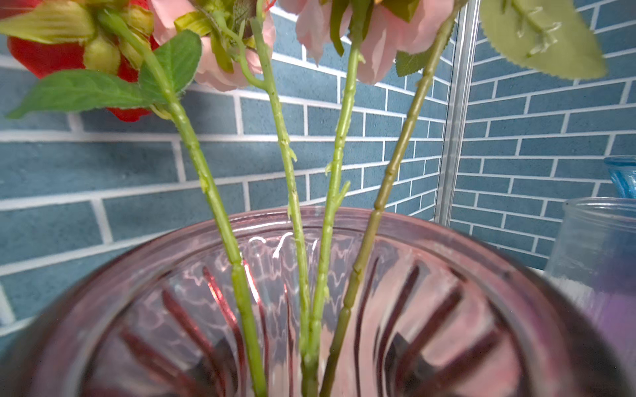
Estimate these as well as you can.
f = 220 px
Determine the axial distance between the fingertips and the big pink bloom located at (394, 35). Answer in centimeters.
Something like 5.5 centimeters.
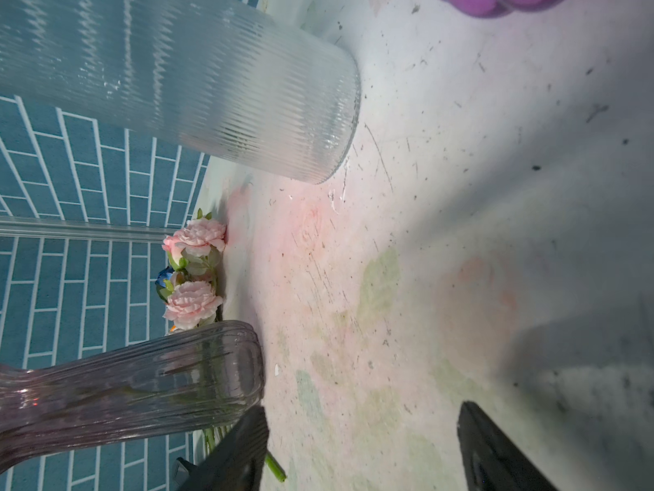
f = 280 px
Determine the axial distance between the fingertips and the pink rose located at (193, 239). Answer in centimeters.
Something like 31.6 centimeters.
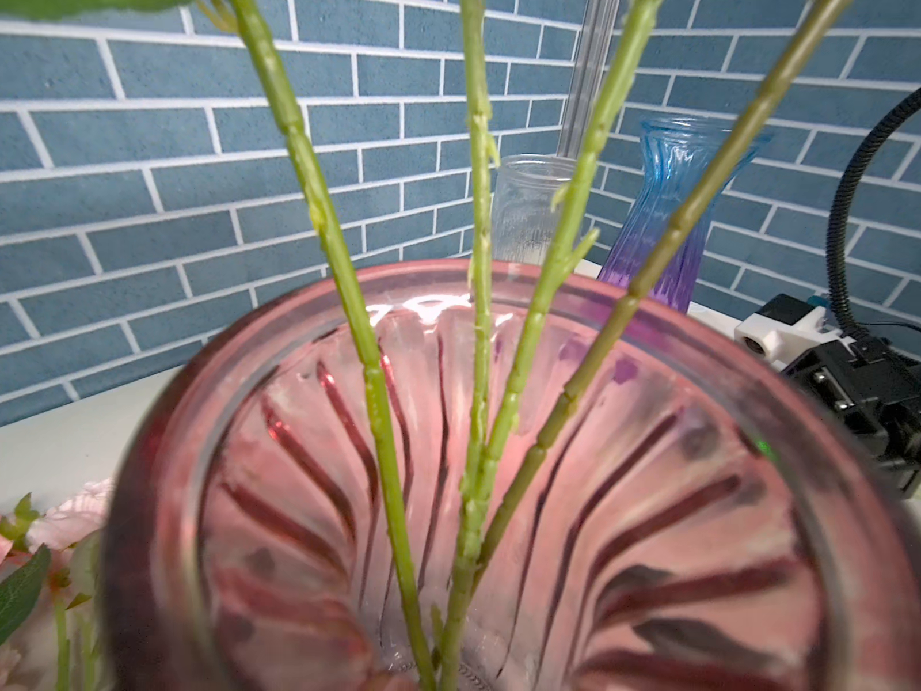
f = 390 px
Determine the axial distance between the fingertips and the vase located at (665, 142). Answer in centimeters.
Something like 30.3 centimeters.
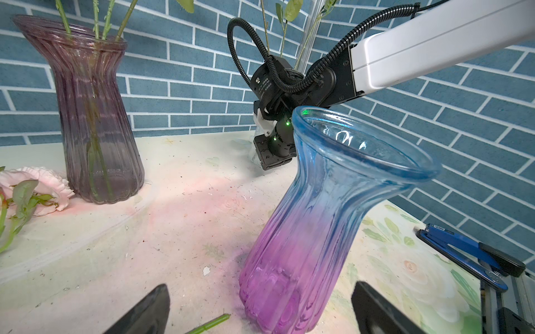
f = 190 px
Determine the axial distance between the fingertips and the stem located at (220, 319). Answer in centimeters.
Something like 6.4 centimeters.
